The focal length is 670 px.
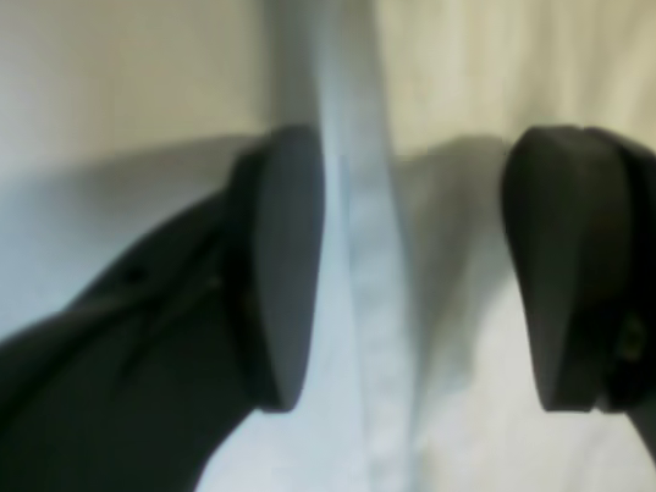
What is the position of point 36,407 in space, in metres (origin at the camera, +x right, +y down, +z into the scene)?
(-0.026, 0.015, 0.067)

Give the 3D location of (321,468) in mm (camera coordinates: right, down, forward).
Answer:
(0, 42, 130)

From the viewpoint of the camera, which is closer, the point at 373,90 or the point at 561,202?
the point at 561,202

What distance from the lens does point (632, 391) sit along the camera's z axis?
0.087 meters

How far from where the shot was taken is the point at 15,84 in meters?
0.112

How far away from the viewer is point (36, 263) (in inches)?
4.66

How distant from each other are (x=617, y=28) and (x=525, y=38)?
0.73 inches

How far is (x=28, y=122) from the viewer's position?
0.114 meters

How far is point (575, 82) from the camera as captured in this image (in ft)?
0.386

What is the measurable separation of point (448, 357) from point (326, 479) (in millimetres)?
33

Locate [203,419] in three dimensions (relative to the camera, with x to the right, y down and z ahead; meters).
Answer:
(-0.015, 0.022, 0.091)

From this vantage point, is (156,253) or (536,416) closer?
(156,253)

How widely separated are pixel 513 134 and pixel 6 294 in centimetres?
9.0

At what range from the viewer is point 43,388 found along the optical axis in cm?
6.8

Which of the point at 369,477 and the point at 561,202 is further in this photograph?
the point at 369,477

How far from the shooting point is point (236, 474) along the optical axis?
0.129 m

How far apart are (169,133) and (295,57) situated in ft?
0.080

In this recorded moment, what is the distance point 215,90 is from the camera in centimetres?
11.4

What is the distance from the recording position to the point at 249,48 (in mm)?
113

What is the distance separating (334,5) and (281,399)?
0.065m

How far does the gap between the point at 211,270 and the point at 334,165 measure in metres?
0.038
